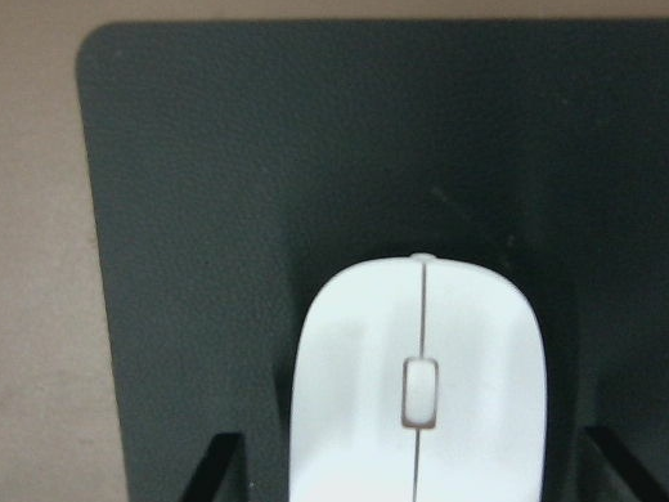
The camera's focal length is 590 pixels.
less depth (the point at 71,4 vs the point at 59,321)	the point at 71,4
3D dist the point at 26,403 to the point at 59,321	28mm
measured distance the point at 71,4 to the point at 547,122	112mm
